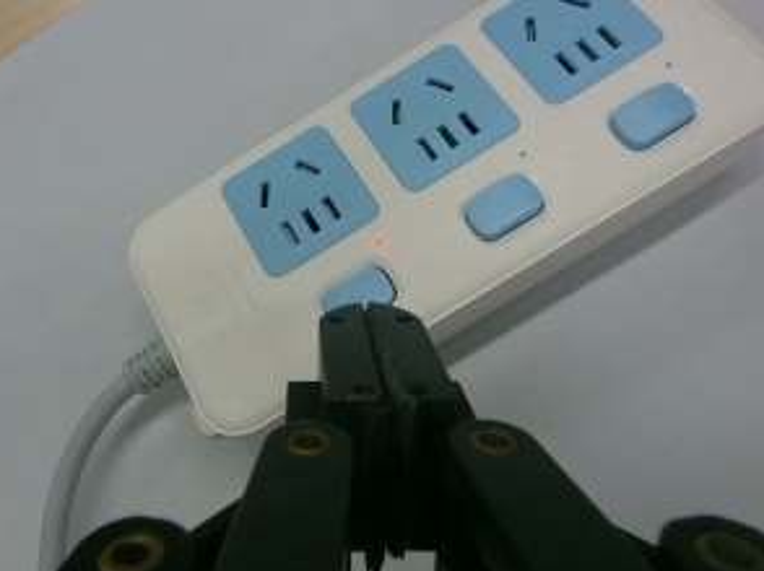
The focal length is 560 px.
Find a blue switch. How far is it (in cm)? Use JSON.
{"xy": [650, 118], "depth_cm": 13.4}
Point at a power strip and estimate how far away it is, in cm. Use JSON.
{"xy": [573, 107], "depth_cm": 14.1}
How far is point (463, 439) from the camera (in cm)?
7.2
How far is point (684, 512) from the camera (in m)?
0.14
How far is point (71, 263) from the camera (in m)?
0.20
